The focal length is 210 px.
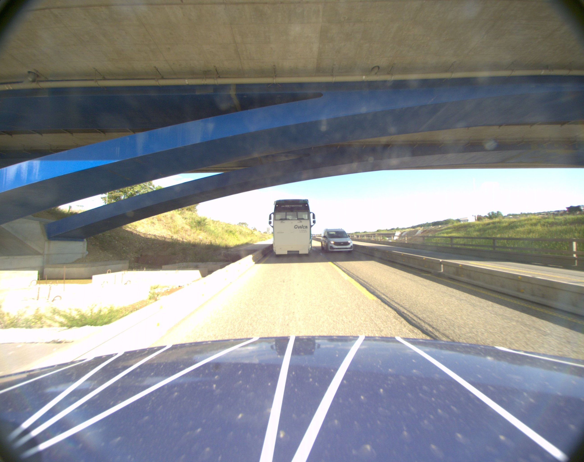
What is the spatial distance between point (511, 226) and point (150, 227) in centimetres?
6765

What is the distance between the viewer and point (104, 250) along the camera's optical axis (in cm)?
1585

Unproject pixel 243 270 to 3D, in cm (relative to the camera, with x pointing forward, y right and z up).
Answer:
(851, -204, -153)

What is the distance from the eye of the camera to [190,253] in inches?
735

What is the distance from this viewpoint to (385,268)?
8923 mm

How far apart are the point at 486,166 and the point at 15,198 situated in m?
27.3

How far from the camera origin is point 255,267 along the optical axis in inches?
394

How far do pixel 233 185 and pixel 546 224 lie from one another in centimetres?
5786

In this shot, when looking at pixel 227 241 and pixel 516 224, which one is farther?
pixel 516 224

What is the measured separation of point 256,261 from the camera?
11235 mm

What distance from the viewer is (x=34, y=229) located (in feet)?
38.9

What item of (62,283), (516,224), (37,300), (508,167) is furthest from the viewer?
(516,224)

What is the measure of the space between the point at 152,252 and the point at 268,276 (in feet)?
51.0

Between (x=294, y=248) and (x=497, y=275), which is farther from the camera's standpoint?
(x=294, y=248)

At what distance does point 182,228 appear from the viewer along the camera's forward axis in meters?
24.4

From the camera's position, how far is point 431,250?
17.7m

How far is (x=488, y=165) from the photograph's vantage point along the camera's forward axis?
1614cm

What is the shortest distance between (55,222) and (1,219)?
7.11 meters

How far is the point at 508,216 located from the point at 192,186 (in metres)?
77.0

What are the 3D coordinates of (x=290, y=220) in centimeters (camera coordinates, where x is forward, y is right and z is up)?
(1450, -19, 94)

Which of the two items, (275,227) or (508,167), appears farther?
(508,167)

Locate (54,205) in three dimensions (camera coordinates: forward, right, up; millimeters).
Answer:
(8668, -10084, 1153)

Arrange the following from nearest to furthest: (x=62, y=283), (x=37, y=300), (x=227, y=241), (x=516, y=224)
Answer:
(x=37, y=300) < (x=62, y=283) < (x=227, y=241) < (x=516, y=224)
